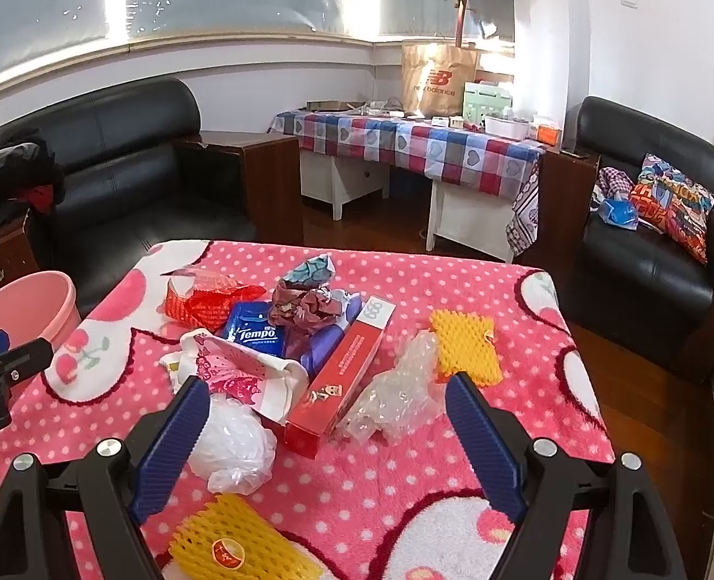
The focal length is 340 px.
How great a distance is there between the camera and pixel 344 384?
215mm

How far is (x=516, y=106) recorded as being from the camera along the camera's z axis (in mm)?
1276

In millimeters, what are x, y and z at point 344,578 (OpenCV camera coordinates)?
(-2, 160, 139)

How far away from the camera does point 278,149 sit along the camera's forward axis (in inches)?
32.04

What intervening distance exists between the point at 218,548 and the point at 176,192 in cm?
116.6

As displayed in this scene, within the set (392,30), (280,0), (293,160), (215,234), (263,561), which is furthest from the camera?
(392,30)

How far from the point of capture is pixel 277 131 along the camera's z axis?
1591 mm

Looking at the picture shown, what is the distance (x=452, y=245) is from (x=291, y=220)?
0.77m

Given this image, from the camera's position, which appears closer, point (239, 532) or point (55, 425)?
point (239, 532)

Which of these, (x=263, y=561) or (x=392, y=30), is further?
(x=392, y=30)

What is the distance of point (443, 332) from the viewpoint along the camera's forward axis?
28.1 centimetres

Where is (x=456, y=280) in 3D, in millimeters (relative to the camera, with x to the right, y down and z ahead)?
(107, -10, 358)

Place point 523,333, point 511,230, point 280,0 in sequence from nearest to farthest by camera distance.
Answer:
point 523,333
point 511,230
point 280,0

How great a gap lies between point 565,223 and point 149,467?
1.12m

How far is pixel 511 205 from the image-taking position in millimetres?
1096

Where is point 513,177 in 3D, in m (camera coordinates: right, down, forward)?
(0.533, -0.372, 1.018)

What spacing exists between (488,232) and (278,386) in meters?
1.18

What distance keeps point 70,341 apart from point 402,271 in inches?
14.48

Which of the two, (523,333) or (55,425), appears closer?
(55,425)

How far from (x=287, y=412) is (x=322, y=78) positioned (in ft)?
6.48

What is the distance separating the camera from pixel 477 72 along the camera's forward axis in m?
1.41

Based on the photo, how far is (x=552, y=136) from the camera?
3.603ft

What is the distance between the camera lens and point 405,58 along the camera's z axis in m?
1.41
